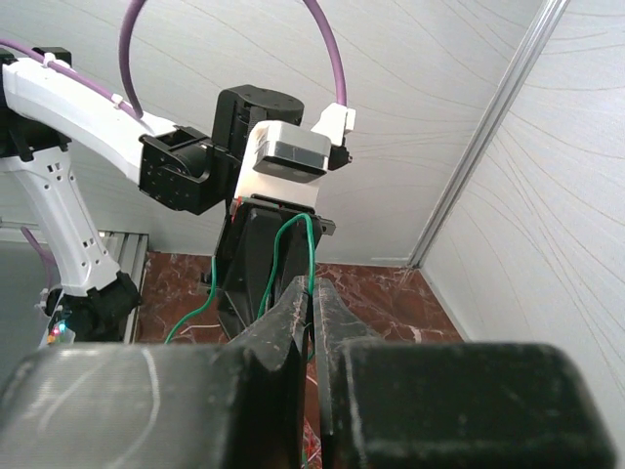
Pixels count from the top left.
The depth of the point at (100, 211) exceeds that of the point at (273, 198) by 0.542 meters.
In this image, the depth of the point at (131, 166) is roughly 0.372 meters.
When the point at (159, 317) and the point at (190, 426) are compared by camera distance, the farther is the point at (159, 317).
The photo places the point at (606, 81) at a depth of 0.638 meters.
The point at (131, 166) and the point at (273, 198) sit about 0.181 meters from each other.
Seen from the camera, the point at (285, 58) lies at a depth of 0.713 meters.
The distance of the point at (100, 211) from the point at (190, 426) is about 0.915 meters.
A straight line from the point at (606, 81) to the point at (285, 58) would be 0.556 meters long.
